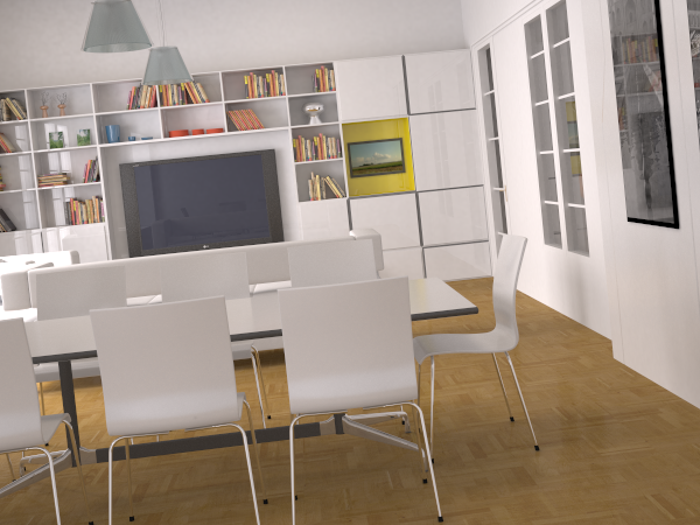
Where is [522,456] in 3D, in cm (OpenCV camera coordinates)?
(75, 85, 456)

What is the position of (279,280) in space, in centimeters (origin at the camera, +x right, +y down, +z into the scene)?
(-49, 12, 727)

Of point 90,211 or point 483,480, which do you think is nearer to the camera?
point 483,480

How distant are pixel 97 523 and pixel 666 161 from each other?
10.1ft

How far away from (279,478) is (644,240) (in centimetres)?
235

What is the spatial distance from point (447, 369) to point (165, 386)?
10.2 feet

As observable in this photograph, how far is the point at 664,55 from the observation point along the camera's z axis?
16.1ft

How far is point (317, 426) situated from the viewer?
4.80 m

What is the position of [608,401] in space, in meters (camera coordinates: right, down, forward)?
(1.33, 0.72, 5.33)

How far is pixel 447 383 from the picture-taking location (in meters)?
6.19

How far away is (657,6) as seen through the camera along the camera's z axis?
16.0 feet

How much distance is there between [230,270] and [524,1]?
3.97m

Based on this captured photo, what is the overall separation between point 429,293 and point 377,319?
1024mm

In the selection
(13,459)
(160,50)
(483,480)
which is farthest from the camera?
(160,50)

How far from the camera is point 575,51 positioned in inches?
275

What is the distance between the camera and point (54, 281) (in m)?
5.71

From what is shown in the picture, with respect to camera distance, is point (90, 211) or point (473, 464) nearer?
point (473, 464)

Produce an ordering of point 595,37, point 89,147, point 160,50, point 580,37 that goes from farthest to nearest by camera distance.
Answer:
point 89,147, point 160,50, point 580,37, point 595,37

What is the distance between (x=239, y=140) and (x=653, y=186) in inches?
263

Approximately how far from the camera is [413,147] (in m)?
11.0

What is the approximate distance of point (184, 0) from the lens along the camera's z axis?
11.2 m

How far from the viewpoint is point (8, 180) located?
11.2 metres

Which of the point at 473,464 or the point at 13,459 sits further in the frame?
the point at 13,459
